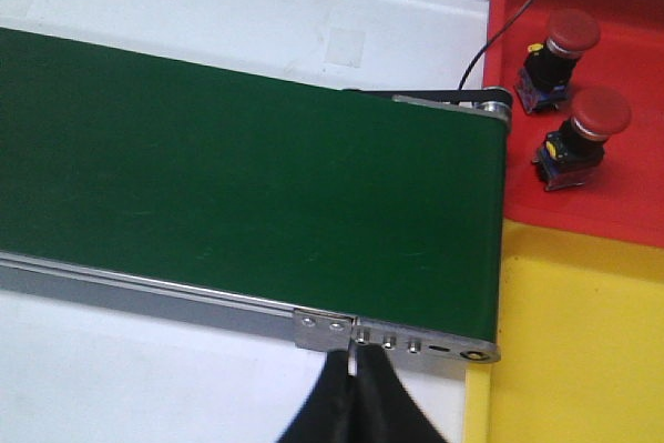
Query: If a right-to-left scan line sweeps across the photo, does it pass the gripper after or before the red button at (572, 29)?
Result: After.
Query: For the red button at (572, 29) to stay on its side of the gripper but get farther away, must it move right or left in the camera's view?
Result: Right.
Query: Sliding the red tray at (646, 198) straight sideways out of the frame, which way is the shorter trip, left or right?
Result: Right.
